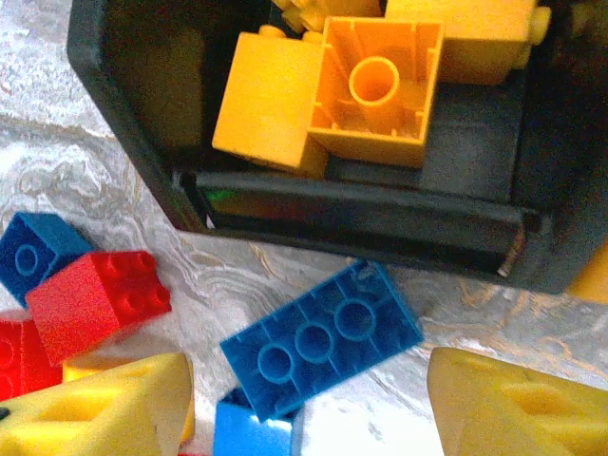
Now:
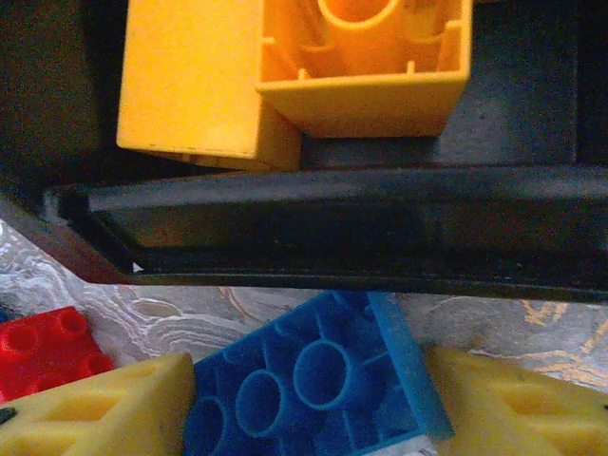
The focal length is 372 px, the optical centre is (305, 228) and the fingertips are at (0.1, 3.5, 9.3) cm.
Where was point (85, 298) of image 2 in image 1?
[155, 246]
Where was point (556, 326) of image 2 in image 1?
[481, 308]
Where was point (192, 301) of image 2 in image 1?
[233, 258]
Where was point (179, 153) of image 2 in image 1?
[249, 156]
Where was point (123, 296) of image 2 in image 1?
[183, 248]
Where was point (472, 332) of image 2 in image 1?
[425, 305]
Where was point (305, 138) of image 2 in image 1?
[331, 156]
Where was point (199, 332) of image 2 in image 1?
[235, 282]
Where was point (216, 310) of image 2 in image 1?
[250, 266]
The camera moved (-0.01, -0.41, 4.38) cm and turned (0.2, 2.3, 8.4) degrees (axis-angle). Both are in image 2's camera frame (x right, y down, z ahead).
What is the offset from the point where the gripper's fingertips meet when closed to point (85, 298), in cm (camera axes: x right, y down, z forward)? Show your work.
In image 1: (155, 246)
Lens distortion: small
With the camera's turn undone = (155, 246) rotated by (-0.2, -2.3, -8.4) degrees = (142, 271)
Parallax in x = 142 - 85 = 57 px
Pixels from centre = 142 - 305 = -163 px
Depth = (focal length * move right - pixels from centre * move ahead) / parallax = (372 * (-0.01) - (-163) * 4.38) / 57 = (-3.72 - (-713.94)) / 57 = 710.22 / 57 = 12.5 cm
Right of the camera = (x - centre x) * depth / focal length = (85 - 305) * 12.5 / 372 = -7.4 cm
Down from the camera = (y - centre y) * depth / focal length = (298 - 228) * 12.5 / 372 = 2.4 cm
From the fingertips = (right, down, depth) - fingertips = (-7.4, 2.4, 12.5) - (0.1, 3.5, 9.3) = (-7.5, -1.1, 3.2) cm
Between the fingers? no
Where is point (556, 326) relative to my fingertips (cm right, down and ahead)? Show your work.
In image 1: (481, 308)
Lens distortion: small
With the camera's turn undone = (481, 308) rotated by (-0.2, -2.3, -8.4) degrees = (473, 283)
Parallax in x = 473 - 556 = -83 px
Pixels from centre = 473 - 305 = 168 px
Depth = (focal length * move right - pixels from centre * move ahead) / parallax = (372 * (-0.01) - 168 * 4.38) / (-83) = (-3.72 - 735.84) / (-83) = -739.56 / (-83) = 8.9 cm
Right of the camera = (x - centre x) * depth / focal length = (556 - 305) * 8.9 / 372 = 6.0 cm
Down from the camera = (y - centre y) * depth / focal length = (326 - 228) * 8.9 / 372 = 2.3 cm
From the fingertips = (right, down, depth) - fingertips = (6.0, 2.3, 8.9) - (0.1, 3.5, 9.3) = (5.9, -1.2, -0.4) cm
Between the fingers? no
